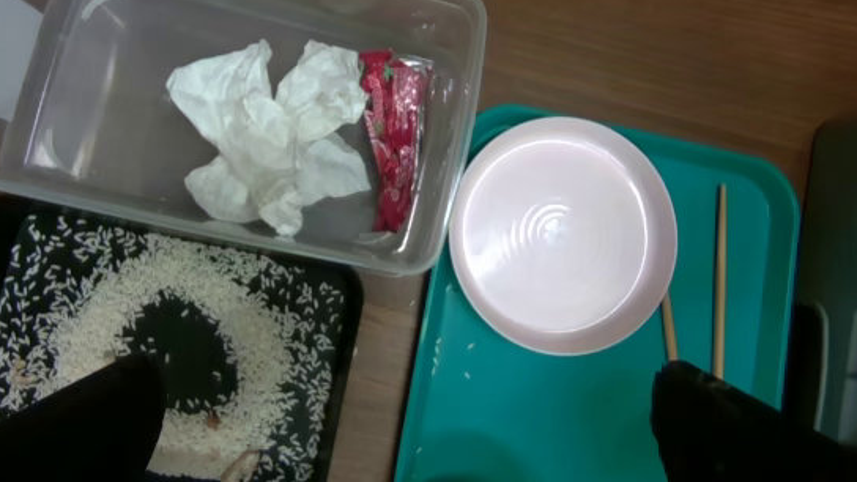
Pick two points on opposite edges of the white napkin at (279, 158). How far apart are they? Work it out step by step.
Physical size ≈ 14.7 cm
Endpoints: (257, 43), (294, 234)
Size in pixels = √((294 - 257)² + (234 - 43)²) = 195 px
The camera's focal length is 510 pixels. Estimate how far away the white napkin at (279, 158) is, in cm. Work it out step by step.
Distance = focal length · physical size / size in pixels = 510 · 14.7 / 195 = 38.4 cm
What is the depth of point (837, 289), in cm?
40.4
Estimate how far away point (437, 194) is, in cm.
36.9
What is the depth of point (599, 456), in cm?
40.6
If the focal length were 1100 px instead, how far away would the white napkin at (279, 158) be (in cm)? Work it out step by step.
Distance = focal length · physical size / size in pixels = 1100 · 14.7 / 195 = 82.9 cm
